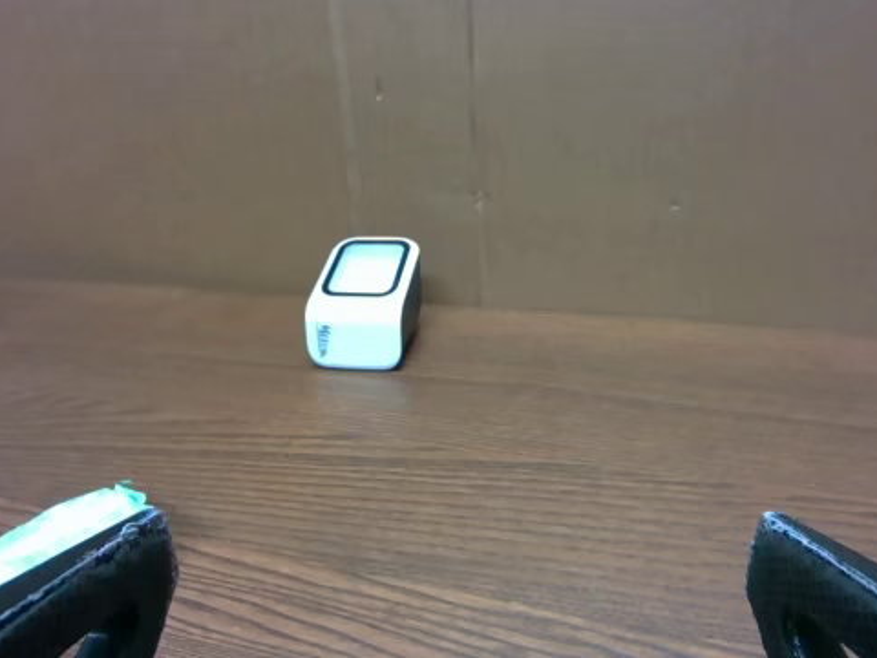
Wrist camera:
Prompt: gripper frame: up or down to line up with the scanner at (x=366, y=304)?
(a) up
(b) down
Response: b

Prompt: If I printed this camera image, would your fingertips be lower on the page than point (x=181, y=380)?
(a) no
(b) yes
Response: b

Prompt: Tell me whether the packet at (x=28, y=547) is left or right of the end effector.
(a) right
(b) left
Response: b

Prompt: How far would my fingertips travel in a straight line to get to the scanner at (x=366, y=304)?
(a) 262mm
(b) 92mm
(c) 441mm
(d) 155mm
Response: c

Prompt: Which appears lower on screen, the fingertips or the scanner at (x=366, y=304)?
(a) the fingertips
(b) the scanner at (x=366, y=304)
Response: a

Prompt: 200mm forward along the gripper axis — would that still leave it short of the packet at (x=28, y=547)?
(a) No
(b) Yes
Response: a

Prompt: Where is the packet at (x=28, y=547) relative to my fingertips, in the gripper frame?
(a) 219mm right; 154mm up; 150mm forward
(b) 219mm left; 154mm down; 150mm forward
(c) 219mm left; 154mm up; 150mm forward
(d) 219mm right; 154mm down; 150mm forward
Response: b

